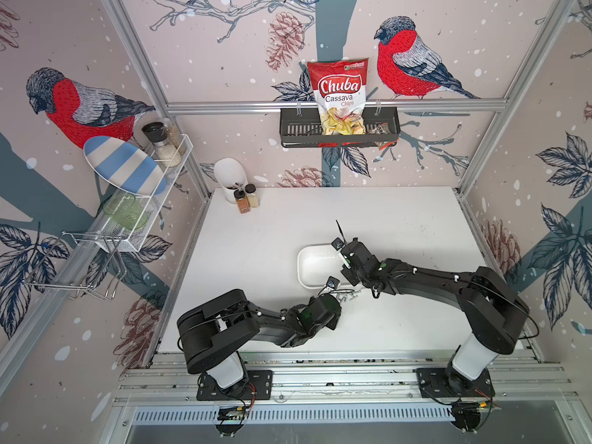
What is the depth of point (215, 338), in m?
0.450
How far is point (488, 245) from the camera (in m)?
1.095
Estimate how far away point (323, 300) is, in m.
0.687
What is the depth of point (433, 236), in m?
1.080
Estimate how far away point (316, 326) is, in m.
0.697
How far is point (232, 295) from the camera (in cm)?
49.9
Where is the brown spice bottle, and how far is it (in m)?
(244, 206), 1.129 m
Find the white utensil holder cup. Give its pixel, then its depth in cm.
(229, 173), 112.9 cm
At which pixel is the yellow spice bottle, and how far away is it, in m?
(251, 194), 1.121 m
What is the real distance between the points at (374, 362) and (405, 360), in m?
0.093
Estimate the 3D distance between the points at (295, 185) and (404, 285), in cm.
78.9
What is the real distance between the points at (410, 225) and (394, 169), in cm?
27.4
